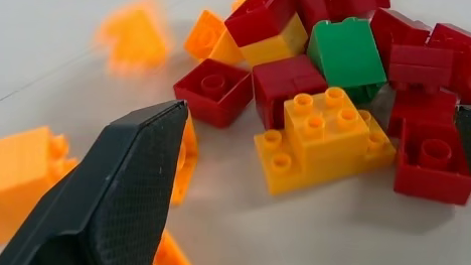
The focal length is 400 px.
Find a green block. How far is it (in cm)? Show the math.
Position in the image: (341, 49)
Opposite edges: (333, 24), (359, 104)
Span in the image = √((359 - 333)² + (104 - 24)²) = 84 px
Physical span ≈ 4.5 cm
Depth = focal length · physical span / span in the image = 400 · 4.5 / 84 = 21.4 cm
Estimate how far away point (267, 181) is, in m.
0.187
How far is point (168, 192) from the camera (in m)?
0.087
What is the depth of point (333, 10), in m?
0.243
